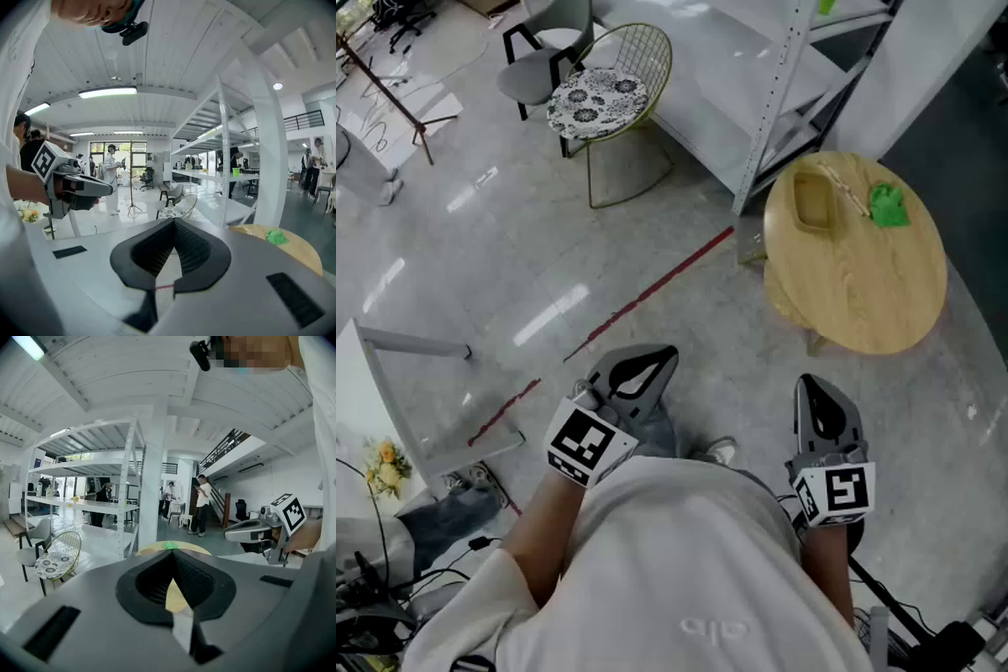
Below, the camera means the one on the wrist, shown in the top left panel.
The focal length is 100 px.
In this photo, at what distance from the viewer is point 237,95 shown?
0.771 meters

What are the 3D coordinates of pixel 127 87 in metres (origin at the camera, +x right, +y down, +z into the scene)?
(-0.768, -1.460, 1.477)

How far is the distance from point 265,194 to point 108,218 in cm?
274.1

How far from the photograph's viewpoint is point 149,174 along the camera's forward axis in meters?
4.884

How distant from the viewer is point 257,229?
43.7 cm

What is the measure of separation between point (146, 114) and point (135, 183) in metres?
3.366

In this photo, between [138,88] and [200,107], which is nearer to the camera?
[200,107]

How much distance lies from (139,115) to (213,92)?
3.113 m

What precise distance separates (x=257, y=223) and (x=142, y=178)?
462.1 cm

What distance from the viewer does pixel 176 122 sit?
384.6 centimetres

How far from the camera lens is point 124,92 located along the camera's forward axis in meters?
1.601

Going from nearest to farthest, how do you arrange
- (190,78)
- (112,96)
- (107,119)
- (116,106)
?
(190,78) → (112,96) → (116,106) → (107,119)

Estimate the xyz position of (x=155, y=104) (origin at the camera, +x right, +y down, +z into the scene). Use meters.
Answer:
(-0.403, -1.866, 2.615)

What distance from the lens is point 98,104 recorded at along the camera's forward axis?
2.327 m

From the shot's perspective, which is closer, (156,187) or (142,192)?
(142,192)

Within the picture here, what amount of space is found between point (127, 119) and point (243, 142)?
3.798 m

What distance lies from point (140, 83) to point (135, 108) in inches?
43.54

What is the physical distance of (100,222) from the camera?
5.775ft

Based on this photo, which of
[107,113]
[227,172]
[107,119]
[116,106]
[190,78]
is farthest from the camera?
[107,119]

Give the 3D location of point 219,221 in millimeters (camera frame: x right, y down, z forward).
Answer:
(480, 519, 811)

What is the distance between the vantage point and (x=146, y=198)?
3403 mm

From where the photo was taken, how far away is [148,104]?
260.0 centimetres

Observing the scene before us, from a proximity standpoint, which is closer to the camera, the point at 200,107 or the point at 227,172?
the point at 227,172
